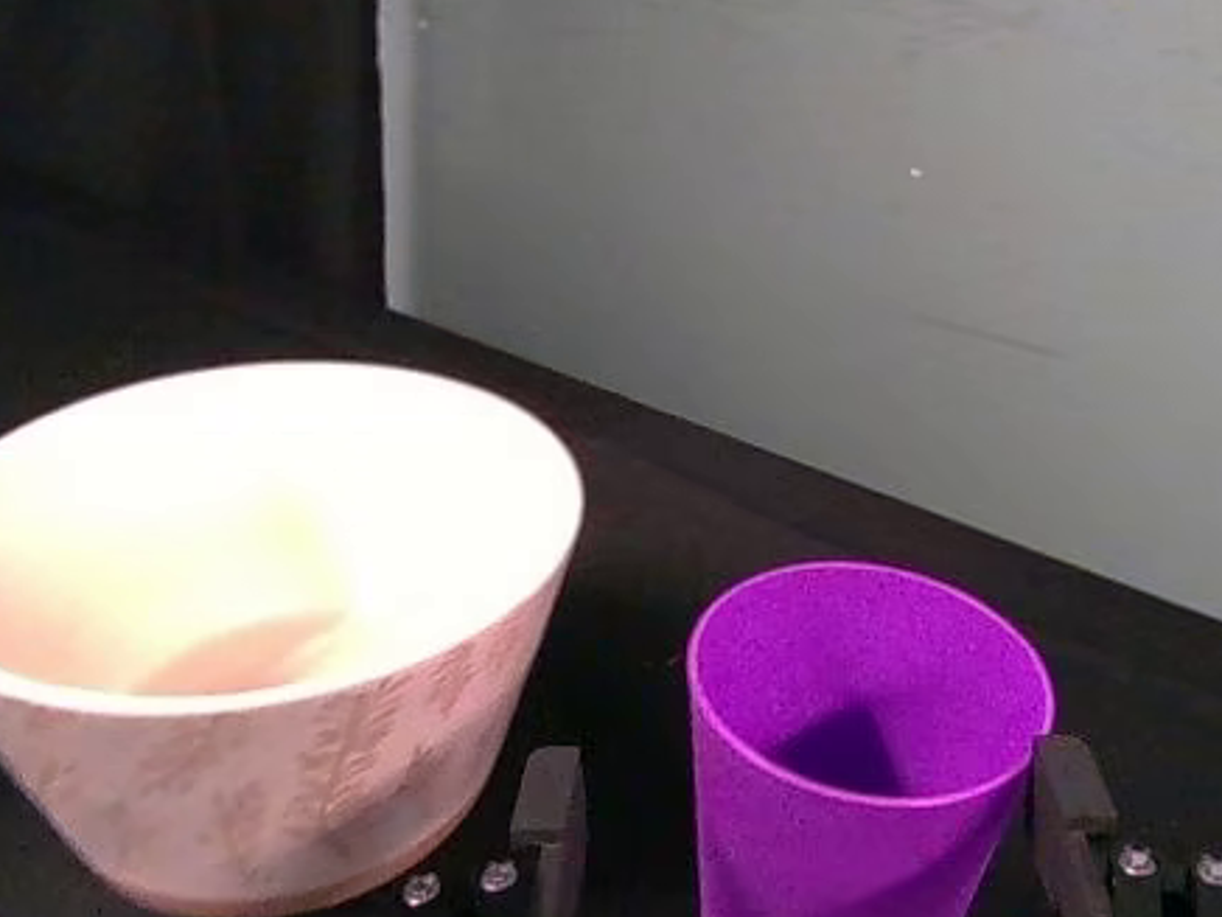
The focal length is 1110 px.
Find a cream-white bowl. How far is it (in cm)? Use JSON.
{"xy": [231, 607], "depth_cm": 28.9}
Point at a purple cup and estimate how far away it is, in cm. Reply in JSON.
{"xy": [828, 873], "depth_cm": 16.2}
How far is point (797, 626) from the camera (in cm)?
16.7
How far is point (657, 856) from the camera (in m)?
0.258
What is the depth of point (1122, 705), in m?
0.320
